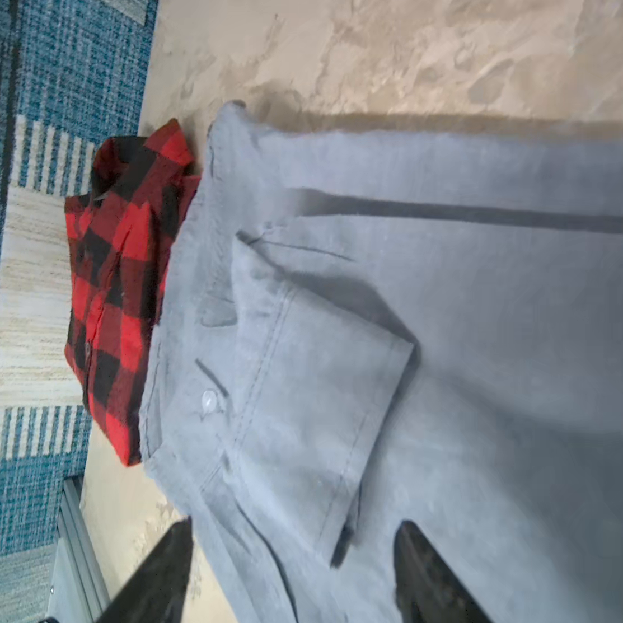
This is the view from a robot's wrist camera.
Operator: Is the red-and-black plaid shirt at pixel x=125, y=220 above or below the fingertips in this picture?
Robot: above
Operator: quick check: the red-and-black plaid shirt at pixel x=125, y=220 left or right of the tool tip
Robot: left
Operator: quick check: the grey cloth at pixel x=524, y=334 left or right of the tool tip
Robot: right
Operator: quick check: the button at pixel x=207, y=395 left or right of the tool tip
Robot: left
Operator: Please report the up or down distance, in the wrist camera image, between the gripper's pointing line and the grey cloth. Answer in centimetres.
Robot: up: 3.4cm
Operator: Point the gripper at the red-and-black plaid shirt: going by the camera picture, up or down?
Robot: up
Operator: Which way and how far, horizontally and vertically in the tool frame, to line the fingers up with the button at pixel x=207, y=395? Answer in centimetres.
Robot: left: 4.6cm, down: 3.8cm
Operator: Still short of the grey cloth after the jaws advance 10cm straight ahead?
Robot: no
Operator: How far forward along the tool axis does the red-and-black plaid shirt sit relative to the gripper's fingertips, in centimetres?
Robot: 22.7cm
